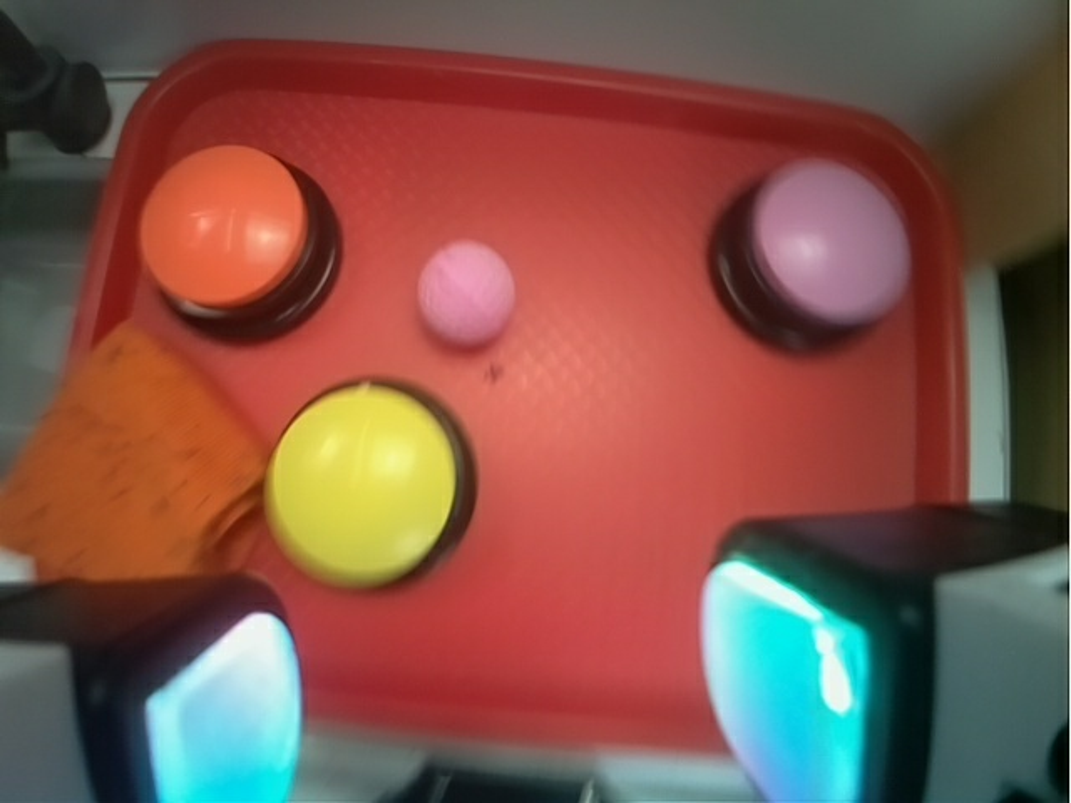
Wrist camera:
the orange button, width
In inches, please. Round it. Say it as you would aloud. three inches
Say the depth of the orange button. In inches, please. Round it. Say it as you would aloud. nine inches
